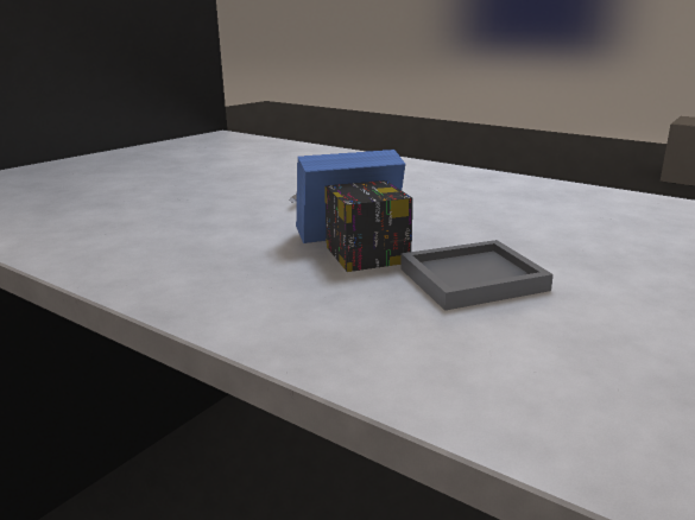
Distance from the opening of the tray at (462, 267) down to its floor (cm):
0.8
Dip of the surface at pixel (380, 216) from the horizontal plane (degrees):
90
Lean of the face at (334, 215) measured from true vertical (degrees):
0
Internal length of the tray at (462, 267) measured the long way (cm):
8.9
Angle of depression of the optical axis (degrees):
22
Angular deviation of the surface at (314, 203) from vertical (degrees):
15
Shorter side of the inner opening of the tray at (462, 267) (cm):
7.5
